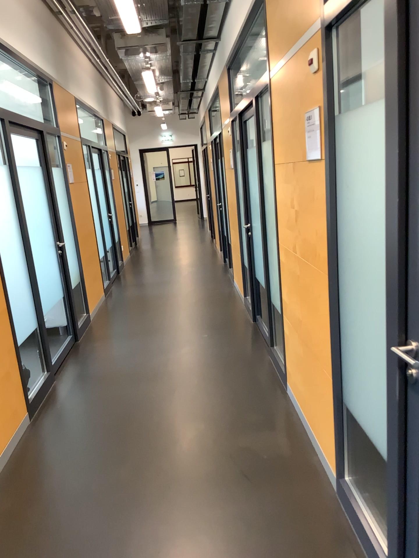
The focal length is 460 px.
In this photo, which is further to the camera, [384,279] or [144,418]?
[144,418]

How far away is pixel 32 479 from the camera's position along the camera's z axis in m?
2.54

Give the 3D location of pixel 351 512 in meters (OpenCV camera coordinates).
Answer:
(0.64, 1.08, 2.08)

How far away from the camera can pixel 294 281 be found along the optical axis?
8.76ft

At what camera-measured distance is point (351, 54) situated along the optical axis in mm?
2301

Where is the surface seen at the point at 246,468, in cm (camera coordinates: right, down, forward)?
(20, 105, 247)

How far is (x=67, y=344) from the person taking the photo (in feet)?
14.3

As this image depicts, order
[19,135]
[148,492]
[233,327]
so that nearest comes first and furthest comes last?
[148,492]
[19,135]
[233,327]

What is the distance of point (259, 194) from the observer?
13.6ft

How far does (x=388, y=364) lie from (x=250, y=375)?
223 centimetres

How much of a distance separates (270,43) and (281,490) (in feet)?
7.37

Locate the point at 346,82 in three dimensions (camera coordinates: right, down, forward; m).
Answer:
(0.68, -0.94, 2.28)

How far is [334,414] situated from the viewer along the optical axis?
2279mm

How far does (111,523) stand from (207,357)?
1.93 meters

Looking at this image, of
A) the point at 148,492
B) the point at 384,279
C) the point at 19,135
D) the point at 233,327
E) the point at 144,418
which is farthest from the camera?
the point at 233,327

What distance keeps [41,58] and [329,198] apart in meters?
3.49

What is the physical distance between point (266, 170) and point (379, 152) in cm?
266

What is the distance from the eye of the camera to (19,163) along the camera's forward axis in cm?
339

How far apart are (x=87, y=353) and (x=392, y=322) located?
11.2 feet

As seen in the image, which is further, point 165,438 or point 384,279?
point 165,438

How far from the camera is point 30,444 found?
2865mm

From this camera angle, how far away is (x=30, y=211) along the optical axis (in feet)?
12.0

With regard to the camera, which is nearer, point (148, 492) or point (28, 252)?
point (148, 492)
